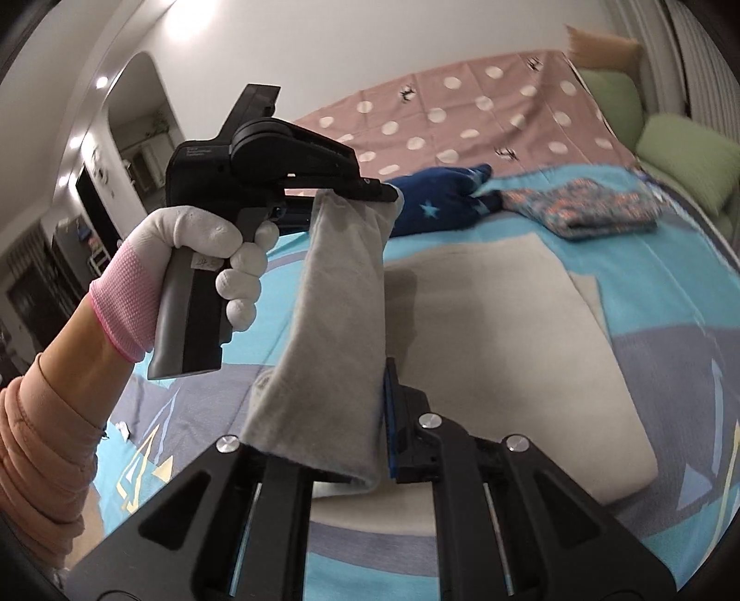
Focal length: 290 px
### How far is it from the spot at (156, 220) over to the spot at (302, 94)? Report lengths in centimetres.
146.9 centimetres

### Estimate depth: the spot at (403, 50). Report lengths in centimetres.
94.1 centimetres

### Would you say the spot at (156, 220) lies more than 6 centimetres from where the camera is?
yes

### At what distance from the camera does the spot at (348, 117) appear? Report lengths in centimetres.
111.6 centimetres

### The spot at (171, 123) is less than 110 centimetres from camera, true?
no

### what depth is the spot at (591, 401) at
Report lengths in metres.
0.142 metres

